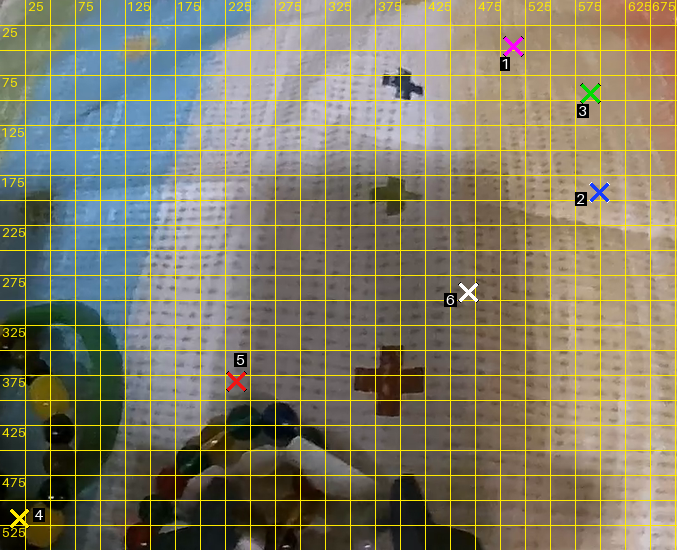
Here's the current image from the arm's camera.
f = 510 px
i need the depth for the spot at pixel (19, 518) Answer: ~11.9cm.
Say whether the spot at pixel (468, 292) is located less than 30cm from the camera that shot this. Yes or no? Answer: Yes.
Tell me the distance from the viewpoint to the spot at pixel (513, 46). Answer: ~20.3cm.
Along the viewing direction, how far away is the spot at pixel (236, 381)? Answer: ~13.8cm.
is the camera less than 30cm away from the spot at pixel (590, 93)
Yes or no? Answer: Yes.
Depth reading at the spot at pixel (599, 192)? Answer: ~15.9cm.
